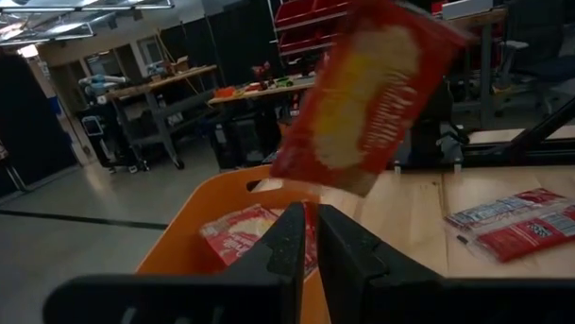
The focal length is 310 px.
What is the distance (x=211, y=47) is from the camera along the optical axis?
4.087 meters

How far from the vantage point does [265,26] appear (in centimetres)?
370.5

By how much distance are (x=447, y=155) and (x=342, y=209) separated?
9.32 inches

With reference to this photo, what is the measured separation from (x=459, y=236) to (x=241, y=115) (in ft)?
9.102

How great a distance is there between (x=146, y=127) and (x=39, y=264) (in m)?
1.769

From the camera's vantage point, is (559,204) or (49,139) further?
(49,139)

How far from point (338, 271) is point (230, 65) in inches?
164.27

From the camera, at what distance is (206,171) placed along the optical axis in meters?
3.141

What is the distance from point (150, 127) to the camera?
11.640 ft

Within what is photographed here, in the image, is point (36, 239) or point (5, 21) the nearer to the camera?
point (36, 239)

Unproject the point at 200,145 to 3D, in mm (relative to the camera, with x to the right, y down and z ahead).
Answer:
(-1141, -210, 4016)

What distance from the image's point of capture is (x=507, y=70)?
9.651ft

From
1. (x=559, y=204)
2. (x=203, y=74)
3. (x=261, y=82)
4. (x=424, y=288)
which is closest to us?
(x=424, y=288)

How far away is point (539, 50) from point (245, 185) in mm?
3630

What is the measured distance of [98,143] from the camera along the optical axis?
11.729ft

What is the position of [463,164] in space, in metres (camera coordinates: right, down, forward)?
(0.335, 0.005, 0.580)

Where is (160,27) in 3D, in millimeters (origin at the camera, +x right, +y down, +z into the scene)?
(-1966, -2068, 4701)

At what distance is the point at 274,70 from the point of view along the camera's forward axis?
10.723 feet

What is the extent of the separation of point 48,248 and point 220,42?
2961 millimetres

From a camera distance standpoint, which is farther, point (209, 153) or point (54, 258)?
point (209, 153)

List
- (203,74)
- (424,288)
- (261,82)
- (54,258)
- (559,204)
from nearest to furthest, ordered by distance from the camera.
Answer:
(424,288)
(559,204)
(54,258)
(261,82)
(203,74)

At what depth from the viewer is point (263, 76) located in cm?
307.4

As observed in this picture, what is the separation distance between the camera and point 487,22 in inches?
97.52
